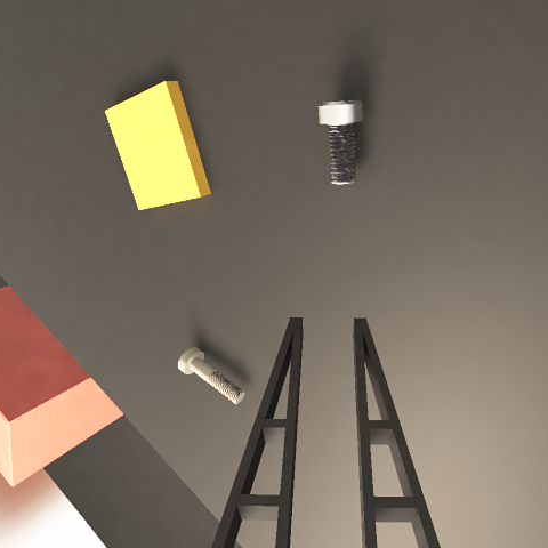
[request] Sideways move to line up with the bolt at pixel column 341, row 137, please. Report lengths in cm. Leave out the unit. Count right as positive.
[reply] +0.5
[request] Which way is the tile from the fingertips, left or right, and how far (cm)? Leave out the unit. Positive means right.
[reply] -10.0
[request] Could you estimate how far the tile is from the camera (cm)? Leave out the unit.
[reply] 25.9
[request] Which of these is nearer to the robot's fingertips: the spot at column 448, row 490 or the bolt at pixel column 209, row 373?
[reply] spot at column 448, row 490
